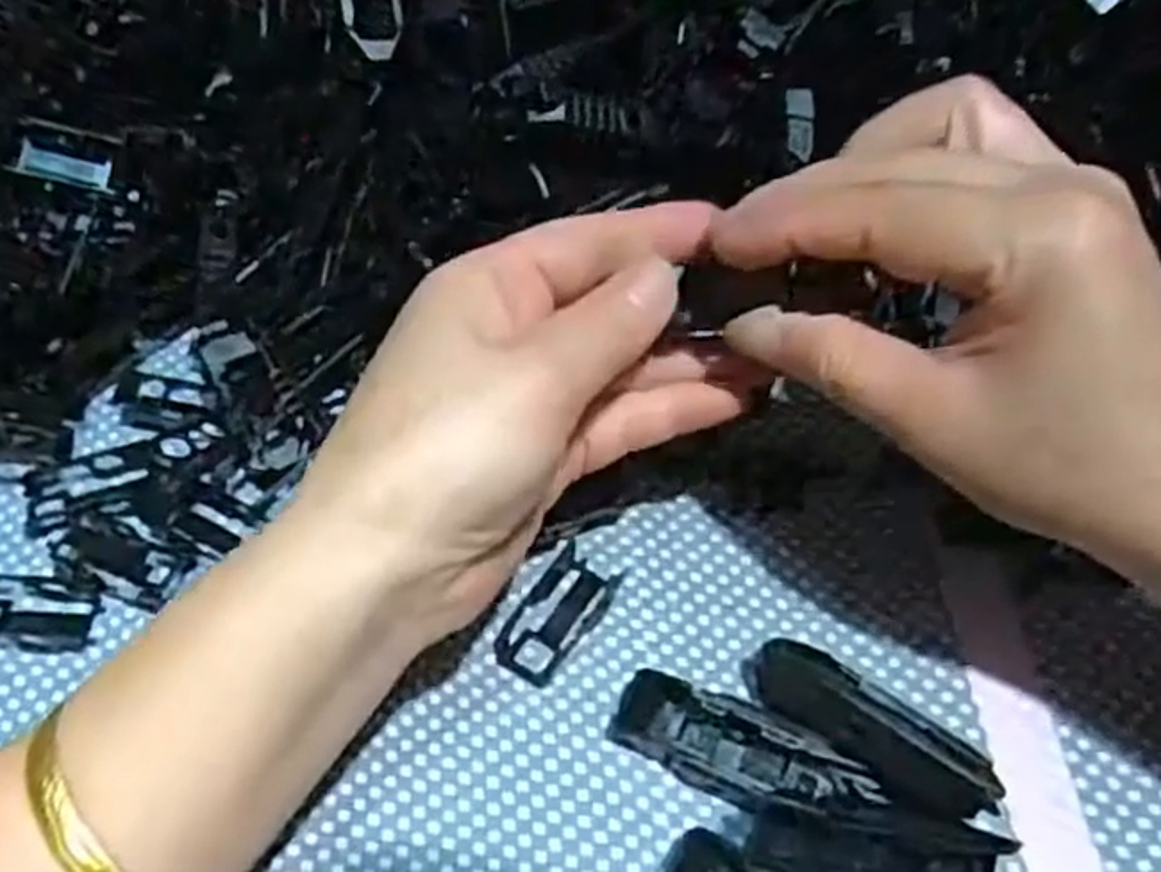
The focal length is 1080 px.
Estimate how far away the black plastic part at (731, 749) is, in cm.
27.6
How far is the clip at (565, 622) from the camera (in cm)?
30.5
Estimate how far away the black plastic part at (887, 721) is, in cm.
28.2
